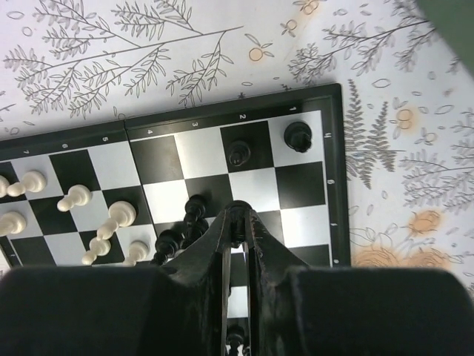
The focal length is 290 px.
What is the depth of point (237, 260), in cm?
22.2
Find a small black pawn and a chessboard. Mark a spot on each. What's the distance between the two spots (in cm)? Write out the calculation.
Small black pawn: pixel (239, 148), depth: about 18.5 cm
Chessboard: pixel (150, 162), depth: about 20.1 cm
Gap across the image: about 6.2 cm
Depth gap = 20.1 - 18.5 = 1.6 cm
Total distance = sqrt(gap across the image^2 + depth gap^2) = sqrt(6.2^2 + 1.6^2) = 6.4 cm
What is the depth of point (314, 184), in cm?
19.5
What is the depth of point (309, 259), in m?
0.216
